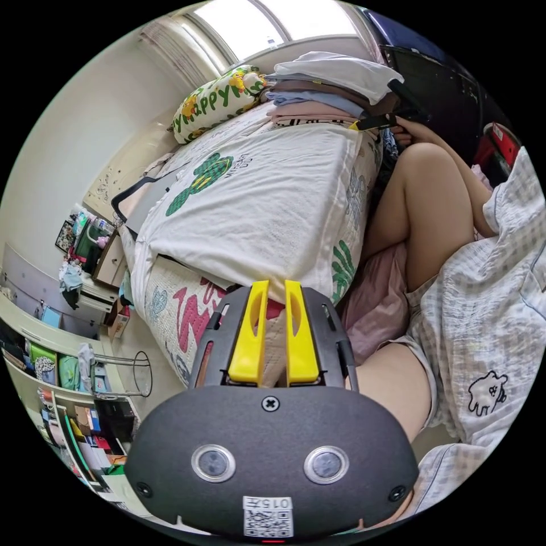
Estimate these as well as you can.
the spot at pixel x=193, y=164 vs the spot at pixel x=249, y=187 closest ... spot at pixel x=249, y=187
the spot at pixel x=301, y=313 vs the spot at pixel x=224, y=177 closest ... spot at pixel x=301, y=313
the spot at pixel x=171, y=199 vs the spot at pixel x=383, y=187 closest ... spot at pixel x=171, y=199
